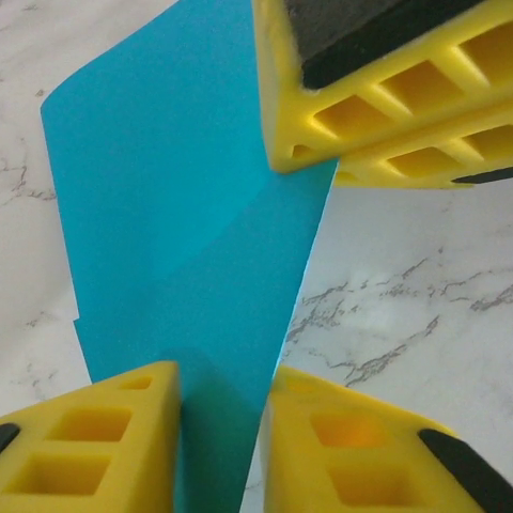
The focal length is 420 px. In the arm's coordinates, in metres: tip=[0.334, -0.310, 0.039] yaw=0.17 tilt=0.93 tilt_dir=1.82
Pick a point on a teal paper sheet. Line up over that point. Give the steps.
Teal paper sheet: at (188, 237)
Going straight down, the gripper lands at: (218, 385)
Offset right in the image ≈ -0.009 m
Offset up in the image ≈ 0.040 m
Image right, in the arm's axes = (cos(yaw), sin(yaw)) = (cos(0.17), sin(0.17)) = (0.986, 0.169)
Image up, in the arm's axes = (-sin(yaw), cos(yaw)) = (-0.169, 0.986)
Move = offset right × image right + offset up × image up = -0.009 × (0.986, 0.169) + 0.040 × (-0.169, 0.986) = (-0.016, 0.038) m
Target = tip + move = (0.334, -0.310) + (-0.016, 0.038) = (0.318, -0.272) m
Distance to move = √((-0.016)² + 0.038²) = 0.041 m
Lined up before moving (within 0.02 m)? 0.041 ≥ 0.02, so no
